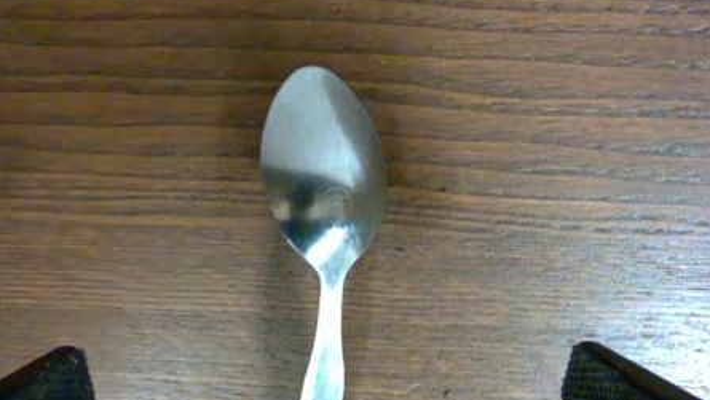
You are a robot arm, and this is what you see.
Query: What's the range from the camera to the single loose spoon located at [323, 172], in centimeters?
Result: approximately 10.6 centimeters
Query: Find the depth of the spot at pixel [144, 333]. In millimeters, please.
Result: approximately 134 millimeters
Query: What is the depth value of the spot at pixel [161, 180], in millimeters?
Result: approximately 121 millimeters
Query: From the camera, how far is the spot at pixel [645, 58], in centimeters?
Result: approximately 10.8 centimeters
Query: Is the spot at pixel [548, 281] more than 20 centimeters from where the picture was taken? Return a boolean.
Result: false
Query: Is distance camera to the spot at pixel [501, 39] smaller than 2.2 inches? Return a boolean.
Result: false
